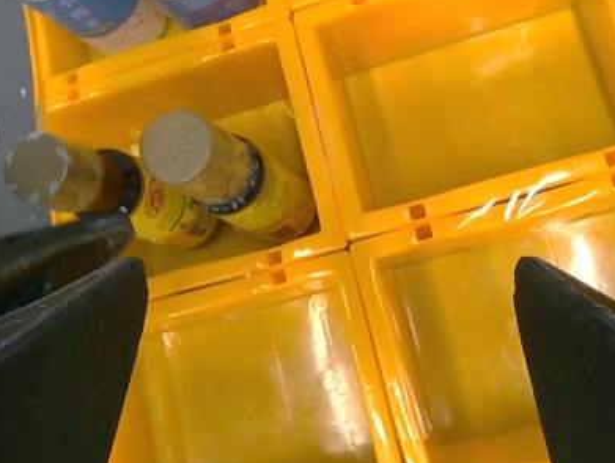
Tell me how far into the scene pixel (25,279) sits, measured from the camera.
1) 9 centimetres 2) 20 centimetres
2)
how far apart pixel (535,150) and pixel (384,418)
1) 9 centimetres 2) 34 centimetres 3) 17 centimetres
3)
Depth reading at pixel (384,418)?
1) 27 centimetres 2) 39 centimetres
1)
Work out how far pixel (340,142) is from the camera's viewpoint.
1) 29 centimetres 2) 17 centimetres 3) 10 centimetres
1)
